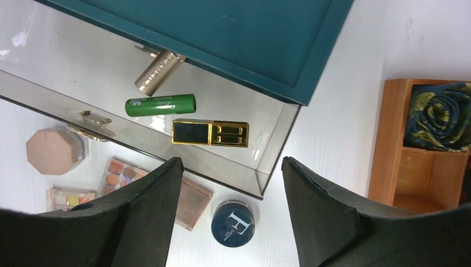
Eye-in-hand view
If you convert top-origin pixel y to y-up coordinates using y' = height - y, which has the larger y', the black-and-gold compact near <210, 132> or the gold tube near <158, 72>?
The gold tube.
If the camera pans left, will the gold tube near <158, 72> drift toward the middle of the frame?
Yes.
